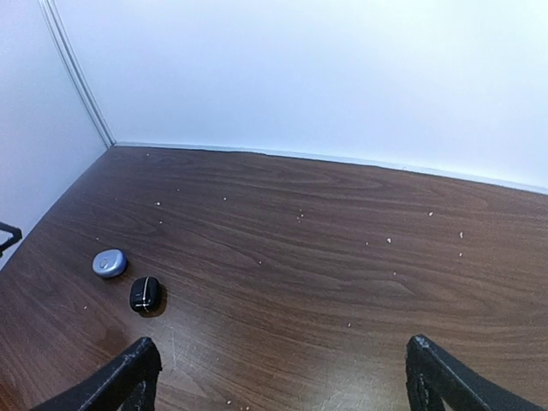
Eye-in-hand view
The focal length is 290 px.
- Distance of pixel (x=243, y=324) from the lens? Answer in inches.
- Around 13.0 inches.
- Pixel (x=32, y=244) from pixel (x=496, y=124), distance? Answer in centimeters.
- About 97.3 centimeters, straight-line.
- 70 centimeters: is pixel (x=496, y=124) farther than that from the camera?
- Nope
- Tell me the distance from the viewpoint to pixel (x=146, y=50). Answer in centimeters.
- That's 53.0 centimeters.
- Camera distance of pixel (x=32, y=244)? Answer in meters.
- Looks like 0.507 meters.
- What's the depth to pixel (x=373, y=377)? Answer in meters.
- 0.260 meters.
